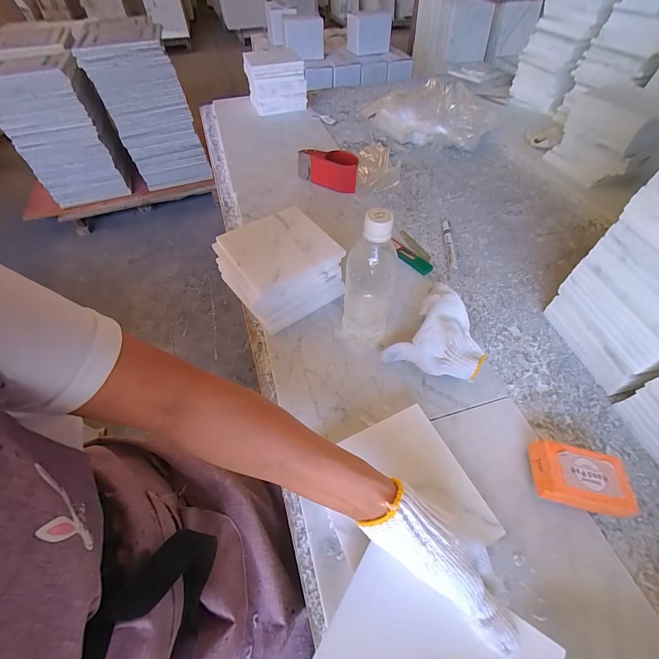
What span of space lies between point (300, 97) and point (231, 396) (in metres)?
1.090

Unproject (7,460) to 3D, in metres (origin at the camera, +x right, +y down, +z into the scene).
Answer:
(-0.168, 0.068, 0.165)

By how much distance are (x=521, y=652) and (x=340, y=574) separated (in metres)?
0.159

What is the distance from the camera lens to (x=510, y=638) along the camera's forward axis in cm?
23.1

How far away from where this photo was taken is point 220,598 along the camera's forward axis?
0.340 meters

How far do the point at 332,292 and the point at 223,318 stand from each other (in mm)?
1147

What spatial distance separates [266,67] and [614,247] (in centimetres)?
92.0

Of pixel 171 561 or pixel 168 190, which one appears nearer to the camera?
pixel 171 561

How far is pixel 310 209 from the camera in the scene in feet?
2.269

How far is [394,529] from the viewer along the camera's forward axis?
0.241m

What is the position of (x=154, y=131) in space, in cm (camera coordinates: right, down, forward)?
(-93.2, -105.6, 168.6)

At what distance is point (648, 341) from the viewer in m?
0.381

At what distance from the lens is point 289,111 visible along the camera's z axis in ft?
3.320

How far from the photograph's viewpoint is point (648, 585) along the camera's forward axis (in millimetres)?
322

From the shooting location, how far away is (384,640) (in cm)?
25.6

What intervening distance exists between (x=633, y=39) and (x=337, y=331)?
3.634ft

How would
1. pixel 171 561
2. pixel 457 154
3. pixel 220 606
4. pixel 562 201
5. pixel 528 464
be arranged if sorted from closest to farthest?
1. pixel 171 561
2. pixel 220 606
3. pixel 528 464
4. pixel 562 201
5. pixel 457 154

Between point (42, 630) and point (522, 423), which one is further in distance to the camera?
point (522, 423)

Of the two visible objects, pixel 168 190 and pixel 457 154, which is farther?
pixel 168 190

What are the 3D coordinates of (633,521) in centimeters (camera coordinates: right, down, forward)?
(34.2, 21.6, 35.6)

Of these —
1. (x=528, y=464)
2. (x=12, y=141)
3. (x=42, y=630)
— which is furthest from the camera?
(x=12, y=141)

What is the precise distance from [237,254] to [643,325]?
21.51 inches

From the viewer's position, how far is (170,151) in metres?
1.792
